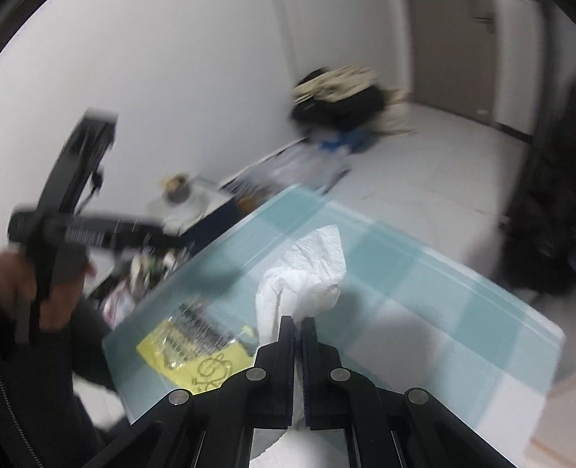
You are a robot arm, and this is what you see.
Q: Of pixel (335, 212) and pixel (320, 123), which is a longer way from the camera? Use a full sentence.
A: Of the two, pixel (335, 212) and pixel (320, 123), the farther is pixel (320, 123).
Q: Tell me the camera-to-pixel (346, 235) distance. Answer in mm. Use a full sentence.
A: The camera sees pixel (346, 235) at a depth of 295 mm.
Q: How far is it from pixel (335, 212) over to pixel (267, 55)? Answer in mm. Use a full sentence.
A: The estimated distance from pixel (267, 55) to pixel (335, 212) is 1115 mm.
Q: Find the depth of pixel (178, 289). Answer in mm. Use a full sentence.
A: Along the camera's viewing axis, pixel (178, 289) is 289 mm out.
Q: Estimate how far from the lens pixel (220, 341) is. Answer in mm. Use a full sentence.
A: Seen from the camera, pixel (220, 341) lies at a depth of 228 mm.
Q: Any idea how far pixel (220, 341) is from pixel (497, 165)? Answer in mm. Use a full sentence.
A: As the crow flies, pixel (220, 341) to pixel (497, 165) is 1658 mm.
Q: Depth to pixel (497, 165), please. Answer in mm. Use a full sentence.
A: The range from the camera to pixel (497, 165) is 1069 mm.
